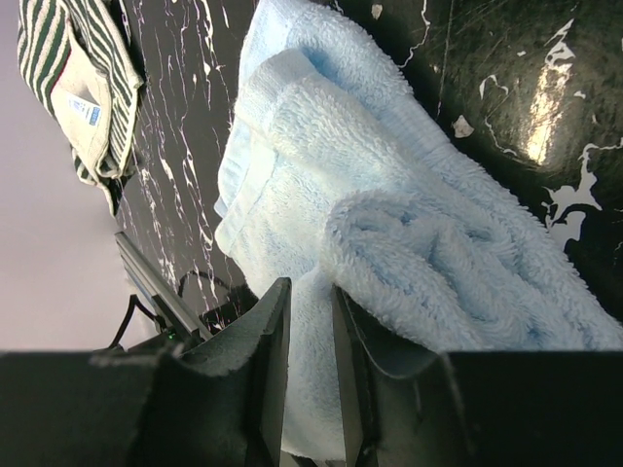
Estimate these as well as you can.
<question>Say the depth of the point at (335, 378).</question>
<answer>About 14.5 centimetres.</answer>
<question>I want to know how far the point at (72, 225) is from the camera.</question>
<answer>Roughly 65.0 centimetres.</answer>
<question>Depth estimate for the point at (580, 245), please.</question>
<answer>The camera is 9.9 centimetres from the point at (580, 245).</answer>
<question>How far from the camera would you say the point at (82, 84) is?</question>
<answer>Estimated at 41.1 centimetres.</answer>
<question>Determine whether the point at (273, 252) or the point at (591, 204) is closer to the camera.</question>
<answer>The point at (591, 204) sits closer.</answer>
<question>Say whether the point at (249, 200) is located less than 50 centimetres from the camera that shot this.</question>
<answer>yes</answer>
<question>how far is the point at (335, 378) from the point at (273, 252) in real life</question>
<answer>The distance is about 7.6 centimetres.</answer>
